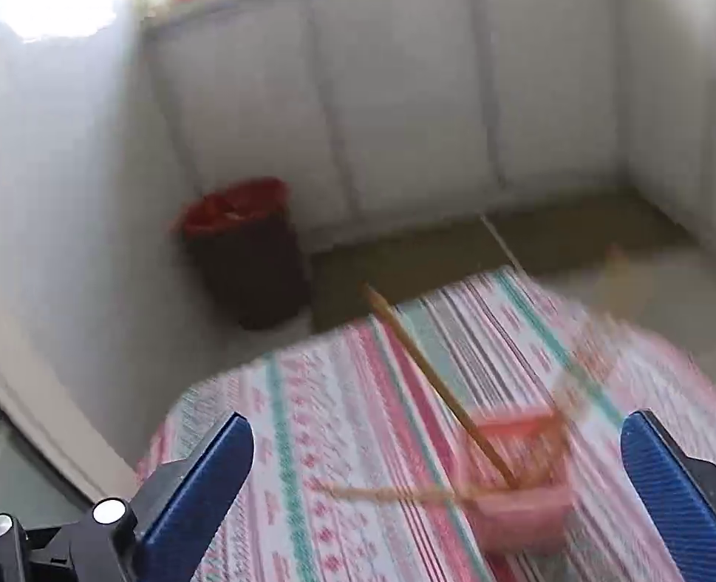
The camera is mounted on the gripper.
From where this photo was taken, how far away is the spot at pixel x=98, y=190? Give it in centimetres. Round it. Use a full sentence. From the viewpoint of this photo, the spot at pixel x=98, y=190 is 70 centimetres away.
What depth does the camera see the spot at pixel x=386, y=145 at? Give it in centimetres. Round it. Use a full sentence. The distance from the camera to the spot at pixel x=386, y=145 comes out to 114 centimetres.
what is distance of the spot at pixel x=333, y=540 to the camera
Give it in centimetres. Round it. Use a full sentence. The depth at the spot at pixel x=333, y=540 is 35 centimetres.
